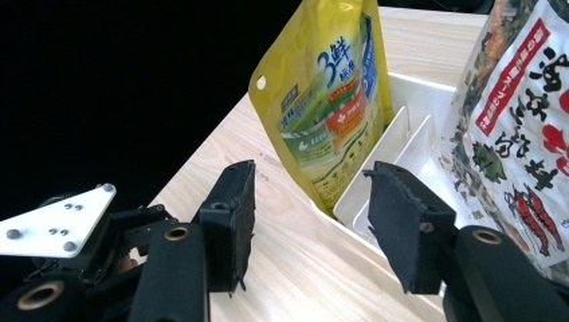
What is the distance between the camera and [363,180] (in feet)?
0.89

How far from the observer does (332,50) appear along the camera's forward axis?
0.623 feet

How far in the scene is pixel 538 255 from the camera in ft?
0.59

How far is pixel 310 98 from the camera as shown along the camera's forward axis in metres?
0.19

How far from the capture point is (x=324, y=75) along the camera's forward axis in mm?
195

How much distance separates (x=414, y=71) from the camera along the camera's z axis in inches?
14.91

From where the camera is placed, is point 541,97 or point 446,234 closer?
point 446,234

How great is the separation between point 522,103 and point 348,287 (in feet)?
0.68

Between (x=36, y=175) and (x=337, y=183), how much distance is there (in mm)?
946

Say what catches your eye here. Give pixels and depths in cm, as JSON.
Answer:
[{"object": "snack bag", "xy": [517, 133], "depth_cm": 16.7}, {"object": "yellow pouch", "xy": [328, 101], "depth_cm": 20.7}]

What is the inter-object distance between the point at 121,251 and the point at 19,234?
0.08 metres

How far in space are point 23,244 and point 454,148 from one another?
0.33 metres

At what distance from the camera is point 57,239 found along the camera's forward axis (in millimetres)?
207

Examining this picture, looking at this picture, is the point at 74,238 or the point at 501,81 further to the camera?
the point at 74,238

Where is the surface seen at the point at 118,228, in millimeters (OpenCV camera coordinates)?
(-157, 64, 276)

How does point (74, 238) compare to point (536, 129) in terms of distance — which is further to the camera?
point (74, 238)

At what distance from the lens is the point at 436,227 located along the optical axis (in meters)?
0.07

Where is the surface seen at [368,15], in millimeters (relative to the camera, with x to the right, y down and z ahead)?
(61, -106, 209)
